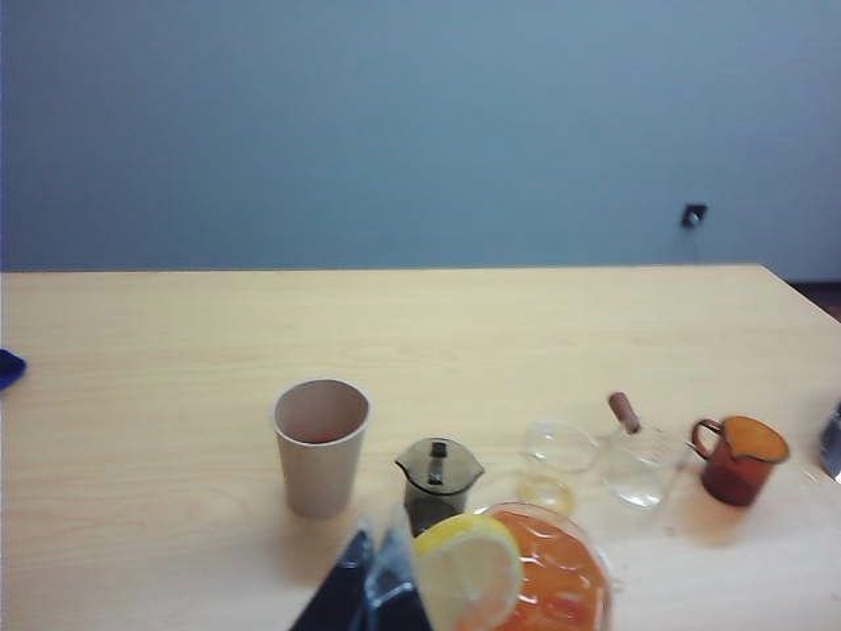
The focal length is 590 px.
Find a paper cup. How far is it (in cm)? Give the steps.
Location: (318, 448)
Opposite edges: (301, 515), (328, 379)
Size in the image = √((328 − 301)² + (515 − 379)²) = 139 px
Actual size ≈ 10.8 cm
Distance from the camera = focal length × actual size / size in the image = 590 × 10.8 / 139 = 45.8 cm
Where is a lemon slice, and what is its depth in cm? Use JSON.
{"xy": [467, 573], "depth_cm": 21.7}
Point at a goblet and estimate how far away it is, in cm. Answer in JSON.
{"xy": [559, 584], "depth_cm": 24.3}
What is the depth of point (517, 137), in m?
1.886
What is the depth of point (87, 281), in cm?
72.3
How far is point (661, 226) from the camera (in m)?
2.218
